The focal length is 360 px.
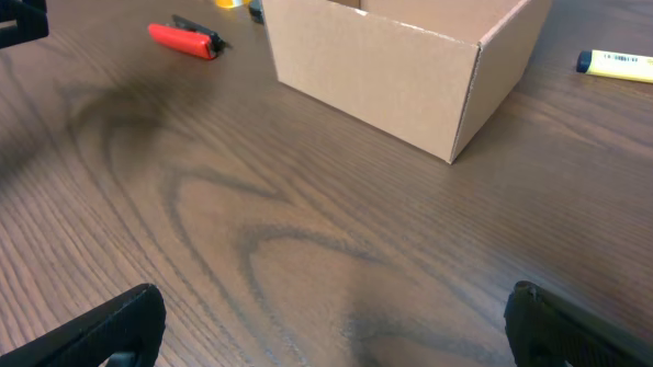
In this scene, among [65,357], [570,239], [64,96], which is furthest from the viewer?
[64,96]

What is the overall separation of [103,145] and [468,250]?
323mm

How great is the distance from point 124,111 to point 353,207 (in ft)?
0.855

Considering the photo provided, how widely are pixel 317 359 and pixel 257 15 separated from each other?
0.397m

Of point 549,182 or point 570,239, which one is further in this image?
point 549,182

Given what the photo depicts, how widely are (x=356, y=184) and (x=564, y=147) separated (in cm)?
16.6

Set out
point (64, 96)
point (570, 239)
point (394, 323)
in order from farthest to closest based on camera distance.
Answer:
point (64, 96) > point (570, 239) > point (394, 323)

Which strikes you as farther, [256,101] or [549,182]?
[256,101]

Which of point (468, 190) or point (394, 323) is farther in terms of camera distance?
point (468, 190)

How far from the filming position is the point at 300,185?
0.905 ft

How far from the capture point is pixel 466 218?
0.243 meters

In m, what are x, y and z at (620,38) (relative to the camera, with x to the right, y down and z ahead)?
(0.301, -0.148, 0.356)

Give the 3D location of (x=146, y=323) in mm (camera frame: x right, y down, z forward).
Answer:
(-45, 35, 89)

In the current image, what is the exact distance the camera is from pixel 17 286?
0.245 meters

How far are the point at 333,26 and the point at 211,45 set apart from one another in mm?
197

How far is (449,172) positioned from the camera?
27.0 cm

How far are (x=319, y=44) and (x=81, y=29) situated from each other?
1.314 ft

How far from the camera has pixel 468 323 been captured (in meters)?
0.201

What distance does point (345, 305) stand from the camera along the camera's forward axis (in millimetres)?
215

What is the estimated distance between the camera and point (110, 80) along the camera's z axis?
39.6cm

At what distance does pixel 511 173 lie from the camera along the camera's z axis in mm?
263

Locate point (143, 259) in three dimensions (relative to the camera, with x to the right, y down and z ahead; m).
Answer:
(-0.128, 0.053, 0.249)

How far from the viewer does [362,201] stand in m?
0.261
